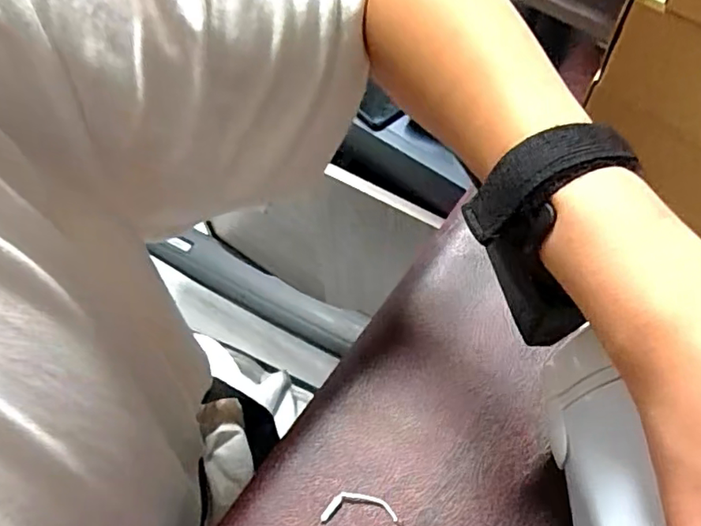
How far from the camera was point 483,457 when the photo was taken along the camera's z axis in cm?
37.2

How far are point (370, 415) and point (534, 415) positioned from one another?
11.5 cm

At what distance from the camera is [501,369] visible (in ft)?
1.32

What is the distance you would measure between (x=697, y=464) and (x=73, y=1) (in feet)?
0.86

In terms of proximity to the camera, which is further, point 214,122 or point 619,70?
point 619,70

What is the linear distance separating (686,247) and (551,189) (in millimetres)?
52

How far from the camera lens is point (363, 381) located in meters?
0.41

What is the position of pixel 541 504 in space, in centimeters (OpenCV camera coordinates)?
(12.6, 15.9, 35.3)

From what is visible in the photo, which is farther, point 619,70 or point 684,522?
point 619,70

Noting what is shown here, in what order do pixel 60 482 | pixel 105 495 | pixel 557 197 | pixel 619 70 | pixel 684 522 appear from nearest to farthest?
1. pixel 684 522
2. pixel 557 197
3. pixel 60 482
4. pixel 105 495
5. pixel 619 70

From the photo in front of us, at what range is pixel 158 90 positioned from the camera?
0.25 metres

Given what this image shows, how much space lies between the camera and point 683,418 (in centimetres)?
17.6

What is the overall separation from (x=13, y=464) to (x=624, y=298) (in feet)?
0.74

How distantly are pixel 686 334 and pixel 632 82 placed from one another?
8.65 inches

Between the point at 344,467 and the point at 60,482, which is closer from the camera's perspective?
the point at 60,482

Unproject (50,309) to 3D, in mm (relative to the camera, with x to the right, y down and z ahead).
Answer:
(-113, 19, 233)

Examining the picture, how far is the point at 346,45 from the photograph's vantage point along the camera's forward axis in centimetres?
28.2

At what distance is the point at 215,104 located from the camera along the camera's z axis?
27.1cm

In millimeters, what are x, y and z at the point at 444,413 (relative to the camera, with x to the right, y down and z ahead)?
(67, 107, 393)

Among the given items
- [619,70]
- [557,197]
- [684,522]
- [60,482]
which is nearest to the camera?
[684,522]

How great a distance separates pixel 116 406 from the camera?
275mm

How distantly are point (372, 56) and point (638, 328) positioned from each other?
17.2 centimetres

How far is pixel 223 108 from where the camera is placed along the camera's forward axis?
0.28 metres
